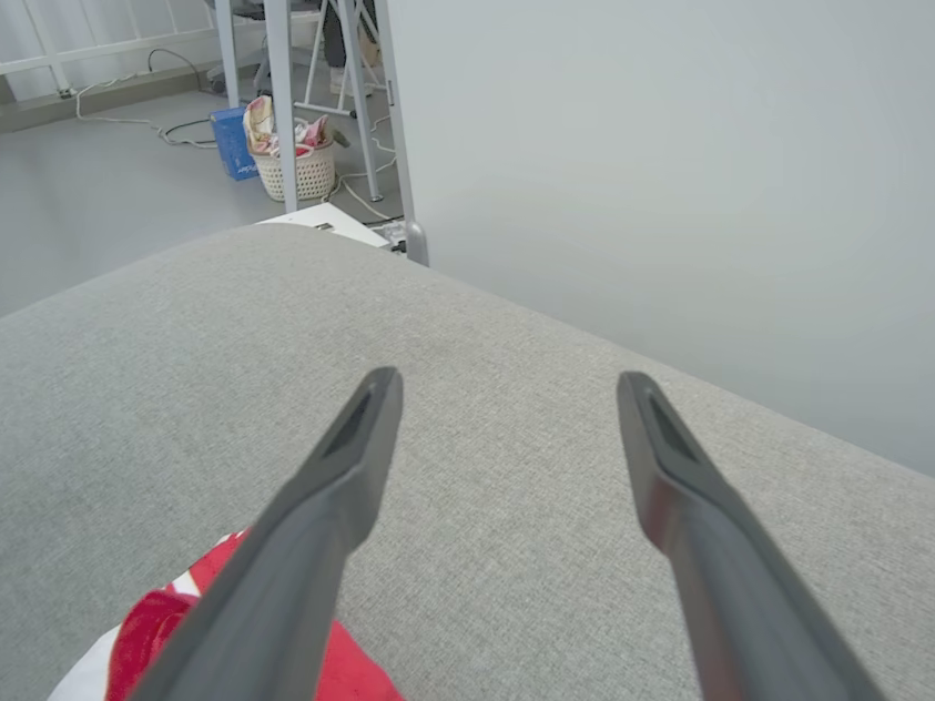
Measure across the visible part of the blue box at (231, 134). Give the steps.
Physical size ~ 22.1 cm
Edge pixels: (226, 109), (240, 178)
Size in pixels = sqrt((240 - 226)**2 + (178 - 109)**2) = 70 px
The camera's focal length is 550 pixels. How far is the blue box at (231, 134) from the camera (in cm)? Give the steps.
Depth = focal length * physical size / size in pixels = 550 * 22.1 / 70 = 173.6 cm
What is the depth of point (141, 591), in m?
0.271
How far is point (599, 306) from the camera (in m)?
0.693
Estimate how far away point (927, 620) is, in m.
0.248
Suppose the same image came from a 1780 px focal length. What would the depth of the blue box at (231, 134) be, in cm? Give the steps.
Depth = focal length * physical size / size in pixels = 1780 * 22.1 / 70 = 562.0 cm
